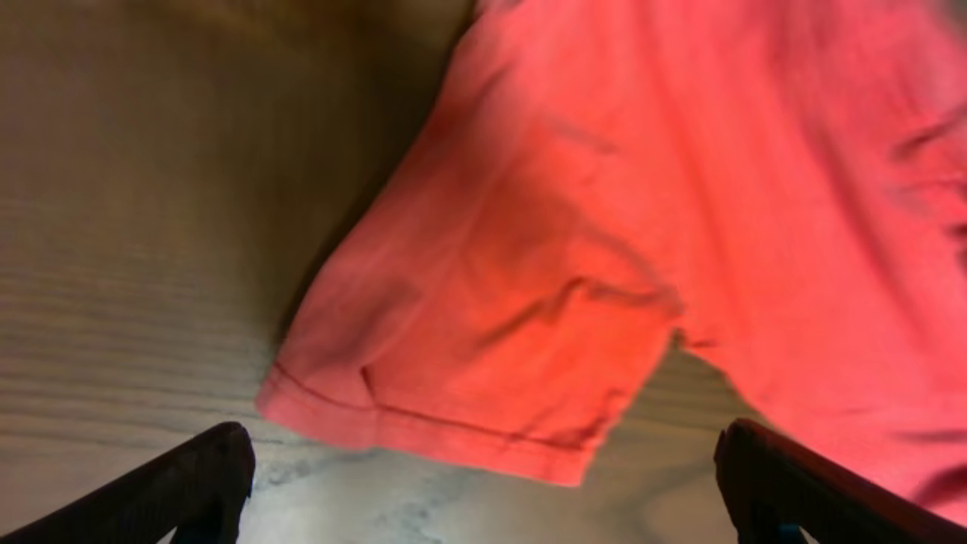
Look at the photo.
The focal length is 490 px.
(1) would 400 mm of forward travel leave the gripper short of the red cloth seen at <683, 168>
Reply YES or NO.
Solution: NO
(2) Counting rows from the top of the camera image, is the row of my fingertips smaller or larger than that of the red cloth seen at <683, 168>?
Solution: larger
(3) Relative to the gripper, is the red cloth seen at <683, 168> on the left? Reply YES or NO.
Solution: NO
